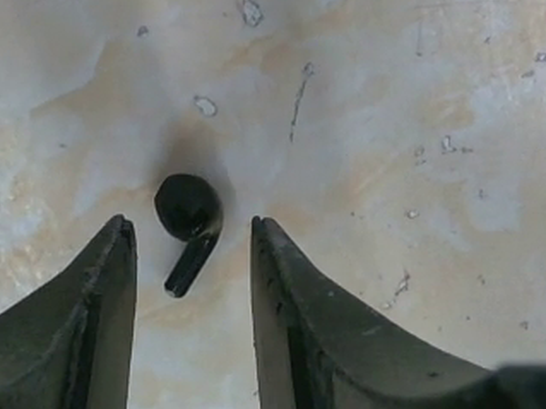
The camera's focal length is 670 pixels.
Report the depth value at the surface at (409, 151).
(a) 0.103 m
(b) 0.163 m
-> b
Report the depth value at the surface at (122, 189).
(a) 0.163 m
(b) 0.291 m
-> a
Report the depth value at the surface at (341, 93).
(a) 0.157 m
(b) 0.299 m
(c) 0.570 m
-> a
